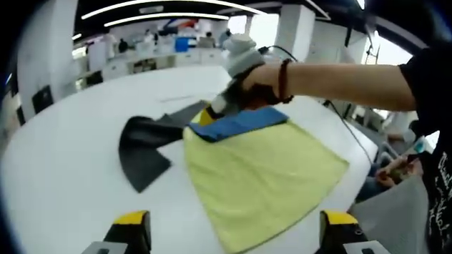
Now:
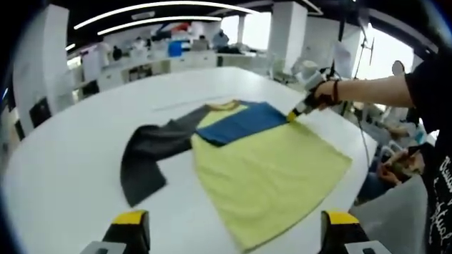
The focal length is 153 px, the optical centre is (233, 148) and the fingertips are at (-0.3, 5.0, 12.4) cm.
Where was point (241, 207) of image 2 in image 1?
[233, 205]
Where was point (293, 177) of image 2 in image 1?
[289, 176]
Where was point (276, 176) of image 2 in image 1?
[270, 176]
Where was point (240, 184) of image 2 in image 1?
[233, 184]
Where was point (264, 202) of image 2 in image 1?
[257, 203]
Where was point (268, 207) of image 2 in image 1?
[260, 208]
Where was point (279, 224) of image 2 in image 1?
[271, 228]
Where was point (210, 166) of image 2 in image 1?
[202, 163]
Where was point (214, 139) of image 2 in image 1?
[207, 135]
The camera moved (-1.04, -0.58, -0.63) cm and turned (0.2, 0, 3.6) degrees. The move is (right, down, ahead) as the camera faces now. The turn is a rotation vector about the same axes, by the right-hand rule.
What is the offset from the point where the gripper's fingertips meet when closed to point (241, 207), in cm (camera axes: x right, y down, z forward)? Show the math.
Same point in image 1: (233, 205)
Lens distortion: small
Corrected for the turn = (233, 205) rotated by (-0.2, 0, -3.6) degrees = (237, 205)
Parallax in x = 237 - 241 = -4 px, too small to triangulate
Estimated depth ~ 23.0 cm
Right of the camera ~ 1.2 cm
Down from the camera ~ 9.3 cm
Offset = (right, down, depth) - fingertips = (1.2, 9.3, 23.0) - (-0.3, 5.0, 12.4) = (1.5, 4.3, 10.6) cm
Is that point where the fingertips would close? no
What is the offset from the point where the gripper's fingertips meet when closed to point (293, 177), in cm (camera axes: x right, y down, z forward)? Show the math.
Same point in image 1: (289, 176)
Lens distortion: small
Corrected for the turn = (289, 176) rotated by (-0.2, 0, -3.6) degrees = (291, 173)
Parallax in y = 173 - 177 = -4 px, too small to triangulate
Estimated depth ~ 28.4 cm
Right of the camera ~ 11.9 cm
Down from the camera ~ 5.8 cm
Offset = (right, down, depth) - fingertips = (11.9, 5.8, 28.4) - (-0.3, 5.0, 12.4) = (12.2, 0.8, 16.0) cm
Is that point where the fingertips would close? no
